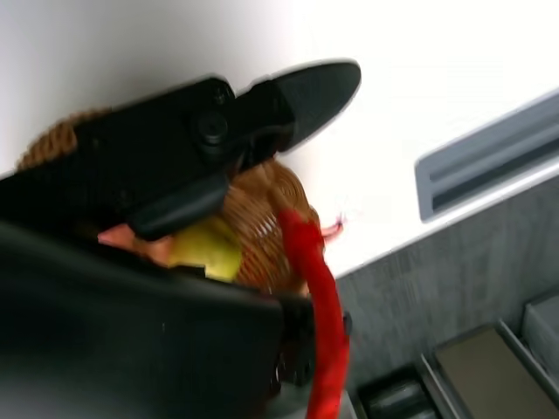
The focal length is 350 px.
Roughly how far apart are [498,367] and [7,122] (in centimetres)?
349.5

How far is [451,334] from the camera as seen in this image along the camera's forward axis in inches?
107.75

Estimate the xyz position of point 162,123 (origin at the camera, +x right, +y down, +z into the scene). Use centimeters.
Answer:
(-2.8, -2.0, 7.9)

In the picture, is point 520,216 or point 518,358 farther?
point 518,358

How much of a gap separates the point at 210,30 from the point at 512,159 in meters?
0.305

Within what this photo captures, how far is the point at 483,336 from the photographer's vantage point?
2.948 m

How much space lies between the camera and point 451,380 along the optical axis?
286.7 centimetres

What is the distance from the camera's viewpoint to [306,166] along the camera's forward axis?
0.281m

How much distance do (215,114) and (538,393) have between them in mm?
3522

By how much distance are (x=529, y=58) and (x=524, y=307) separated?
10.379ft

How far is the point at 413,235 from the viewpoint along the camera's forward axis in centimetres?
38.9

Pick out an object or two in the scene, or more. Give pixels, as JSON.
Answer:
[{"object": "basket", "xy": [263, 236]}, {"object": "red handle", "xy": [319, 305]}, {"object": "yellow-green apple", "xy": [205, 248]}]

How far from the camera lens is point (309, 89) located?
0.098 metres

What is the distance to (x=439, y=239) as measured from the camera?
1.732 metres

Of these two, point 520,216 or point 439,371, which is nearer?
point 520,216

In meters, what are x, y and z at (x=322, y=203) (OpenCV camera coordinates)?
(0.037, -0.007, 0.316)

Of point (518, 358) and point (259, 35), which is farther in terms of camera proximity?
point (518, 358)

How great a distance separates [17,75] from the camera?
18.8cm
